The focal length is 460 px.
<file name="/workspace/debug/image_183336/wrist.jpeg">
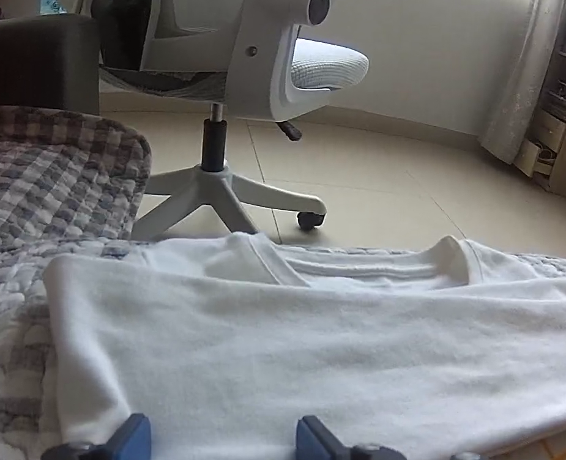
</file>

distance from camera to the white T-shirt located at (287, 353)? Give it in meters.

About 0.188 m from the camera.

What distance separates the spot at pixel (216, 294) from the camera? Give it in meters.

0.205 m from the camera.

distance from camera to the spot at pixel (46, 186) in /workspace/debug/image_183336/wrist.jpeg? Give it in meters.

Maybe 0.408 m.

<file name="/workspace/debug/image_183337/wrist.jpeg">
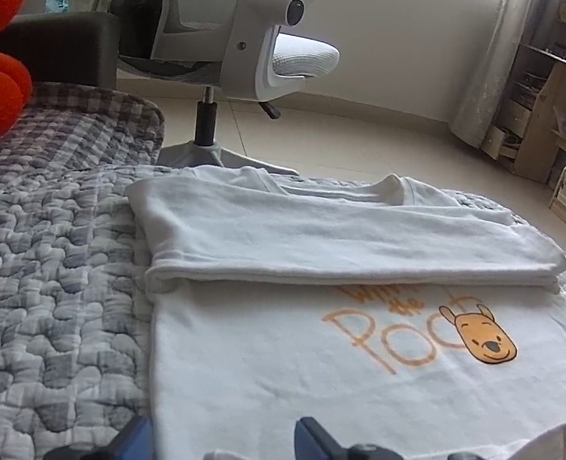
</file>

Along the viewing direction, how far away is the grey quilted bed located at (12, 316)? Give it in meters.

I'd say 0.225 m.

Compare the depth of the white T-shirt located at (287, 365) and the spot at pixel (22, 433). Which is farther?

Probably the white T-shirt located at (287, 365).

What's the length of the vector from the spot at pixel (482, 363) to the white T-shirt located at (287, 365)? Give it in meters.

Close to 0.133 m.

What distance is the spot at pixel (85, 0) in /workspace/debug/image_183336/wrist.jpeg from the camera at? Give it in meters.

0.735 m.

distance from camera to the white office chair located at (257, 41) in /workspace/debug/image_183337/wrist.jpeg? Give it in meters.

It's 0.773 m away.

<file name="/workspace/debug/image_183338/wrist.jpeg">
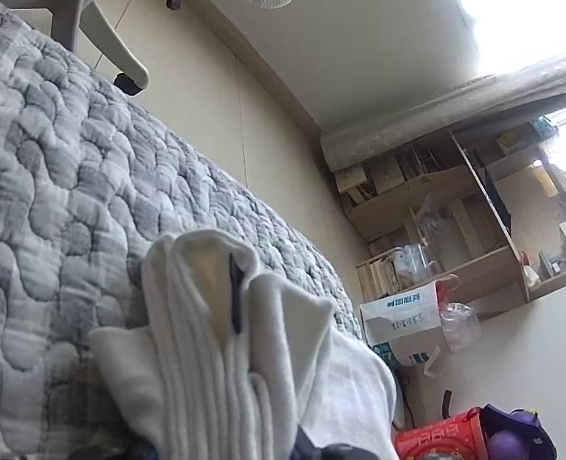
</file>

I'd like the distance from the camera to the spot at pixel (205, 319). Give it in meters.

Depth: 0.131 m.

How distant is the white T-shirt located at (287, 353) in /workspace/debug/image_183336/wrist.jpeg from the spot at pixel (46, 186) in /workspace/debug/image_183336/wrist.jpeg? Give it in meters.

It comes to 0.336 m.

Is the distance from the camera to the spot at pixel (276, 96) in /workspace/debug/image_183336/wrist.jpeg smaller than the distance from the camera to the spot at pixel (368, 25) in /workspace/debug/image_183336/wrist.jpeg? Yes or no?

yes

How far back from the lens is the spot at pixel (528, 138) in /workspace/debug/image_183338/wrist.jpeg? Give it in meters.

The camera is 2.362 m from the spot at pixel (528, 138) in /workspace/debug/image_183338/wrist.jpeg.

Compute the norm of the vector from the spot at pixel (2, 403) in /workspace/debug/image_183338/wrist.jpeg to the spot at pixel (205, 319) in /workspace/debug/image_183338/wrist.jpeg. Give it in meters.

Looks like 0.065 m.

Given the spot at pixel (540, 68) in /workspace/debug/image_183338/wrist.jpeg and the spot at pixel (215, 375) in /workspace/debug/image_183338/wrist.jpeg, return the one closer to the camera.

That's the spot at pixel (215, 375) in /workspace/debug/image_183338/wrist.jpeg.

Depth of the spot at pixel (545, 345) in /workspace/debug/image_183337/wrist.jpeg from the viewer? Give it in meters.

Maybe 0.297 m.

